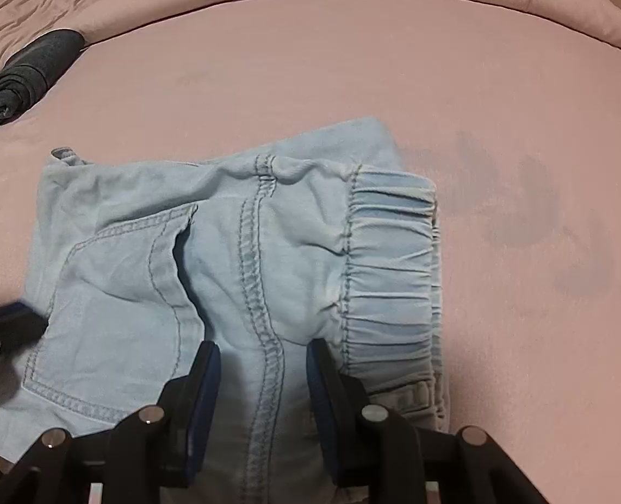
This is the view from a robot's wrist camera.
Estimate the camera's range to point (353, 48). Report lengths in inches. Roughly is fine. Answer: 12in
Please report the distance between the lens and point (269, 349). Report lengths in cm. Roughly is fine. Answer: 12cm
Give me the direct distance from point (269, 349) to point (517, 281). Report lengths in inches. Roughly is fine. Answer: 5in
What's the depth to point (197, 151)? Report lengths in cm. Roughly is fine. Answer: 23cm
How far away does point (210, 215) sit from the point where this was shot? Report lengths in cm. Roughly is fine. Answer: 15cm
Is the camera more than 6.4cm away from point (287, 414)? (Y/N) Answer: Y
